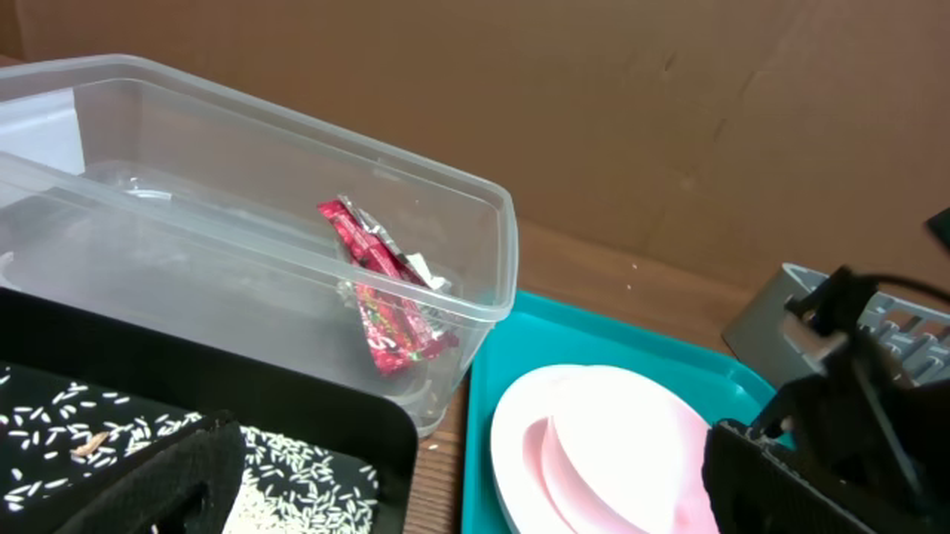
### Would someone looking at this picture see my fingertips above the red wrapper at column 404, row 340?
No.

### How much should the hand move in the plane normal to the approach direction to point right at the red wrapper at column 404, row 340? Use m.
It's 0.037 m left and 0.073 m down in the gripper's frame.

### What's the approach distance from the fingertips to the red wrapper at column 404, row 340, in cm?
The red wrapper at column 404, row 340 is 13.9 cm ahead.

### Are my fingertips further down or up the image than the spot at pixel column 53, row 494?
In the image, the fingertips appear further up.

